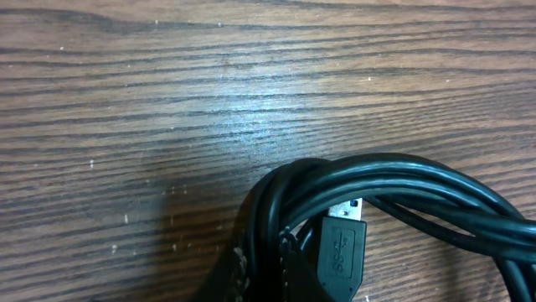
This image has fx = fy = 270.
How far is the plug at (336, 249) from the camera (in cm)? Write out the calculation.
Physical size ≈ 1.5 cm
Opposite edges: (320, 248), (363, 251)
Size in pixels = √((363 - 320)² + (251 - 248)²) = 43 px
Depth = focal length × physical size / size in pixels = 270 × 1.5 / 43 = 9.4 cm
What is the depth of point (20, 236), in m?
0.090
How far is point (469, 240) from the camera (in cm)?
9.8
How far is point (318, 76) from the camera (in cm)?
11.5
